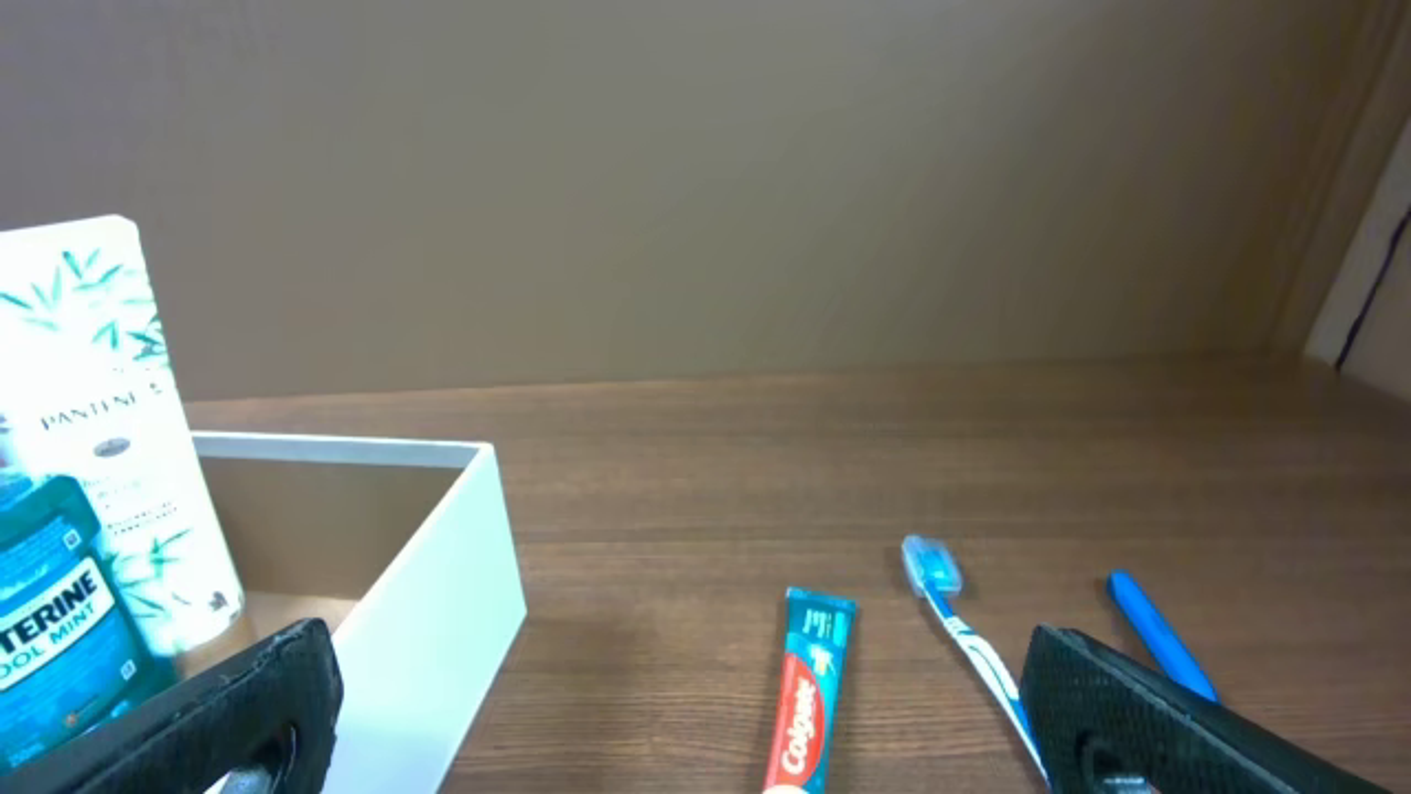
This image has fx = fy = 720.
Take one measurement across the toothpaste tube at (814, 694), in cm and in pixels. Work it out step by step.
True span ≈ 2.4 cm
Edge pixels: (780, 691), (837, 697)
Span in pixels = √((837 - 780)² + (697 - 691)²) = 57 px
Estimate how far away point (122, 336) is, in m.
0.28
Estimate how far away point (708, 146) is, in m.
0.55
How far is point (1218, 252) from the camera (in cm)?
59.4
